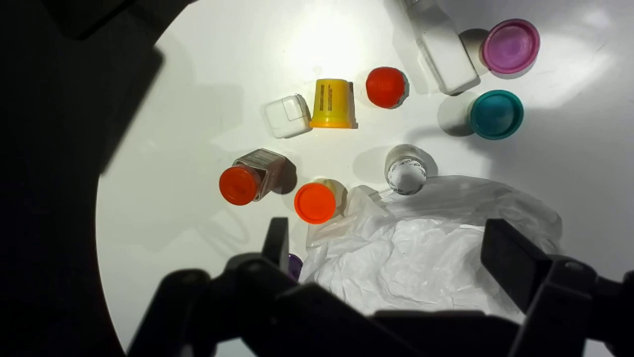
<question>What's the minimum gripper opening that fits around the yellow jar located at [332, 102]?</question>
<answer>1.6 inches</answer>
<question>What is the depth value of the teal-capped jar located at [497, 115]?</question>
<answer>14.8 inches</answer>
<question>Compare the depth of the pink-capped jar located at [511, 45] and the orange-capped jar located at [315, 203]. Which is farther?</question>
<answer>the orange-capped jar</answer>
